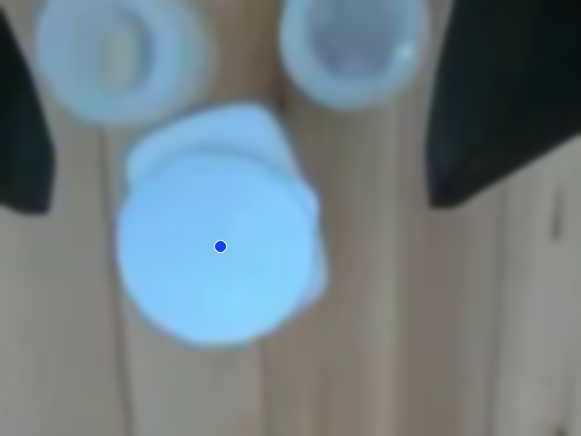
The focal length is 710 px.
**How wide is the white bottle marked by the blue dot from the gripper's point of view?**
I'd say 39 mm.

